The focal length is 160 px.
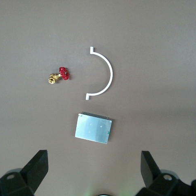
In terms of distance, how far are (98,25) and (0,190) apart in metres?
0.58

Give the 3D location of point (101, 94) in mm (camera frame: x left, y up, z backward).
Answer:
(-12, 13, -622)

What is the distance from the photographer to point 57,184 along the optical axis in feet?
2.31

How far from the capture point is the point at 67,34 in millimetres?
599

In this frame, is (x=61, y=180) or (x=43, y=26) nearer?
(x=43, y=26)

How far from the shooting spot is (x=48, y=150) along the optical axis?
0.69 m

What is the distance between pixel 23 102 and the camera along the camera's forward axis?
26.14 inches

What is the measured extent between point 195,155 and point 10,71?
32.21 inches

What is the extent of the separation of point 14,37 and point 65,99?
0.31m

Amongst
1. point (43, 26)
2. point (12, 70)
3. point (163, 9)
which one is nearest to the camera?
point (163, 9)

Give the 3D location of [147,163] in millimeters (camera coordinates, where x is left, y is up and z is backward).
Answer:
(-40, -52, -124)

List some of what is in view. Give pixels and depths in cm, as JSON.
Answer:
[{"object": "metal box", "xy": [93, 130], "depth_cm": 61.2}]

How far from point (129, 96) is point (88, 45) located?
0.813ft

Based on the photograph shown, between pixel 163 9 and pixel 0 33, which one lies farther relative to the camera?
pixel 0 33

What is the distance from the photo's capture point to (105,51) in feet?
1.95

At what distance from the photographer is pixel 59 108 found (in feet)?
2.14

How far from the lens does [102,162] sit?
2.182ft

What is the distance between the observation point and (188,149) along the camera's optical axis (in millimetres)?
615
